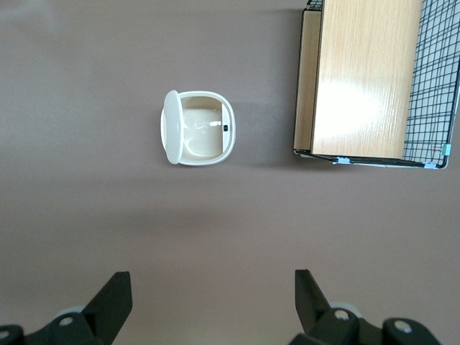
Operator: Which is nearer the fingertip pads, the black grid at (435, 79) or the lid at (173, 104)?
a: the lid
b: the black grid
Robot: a
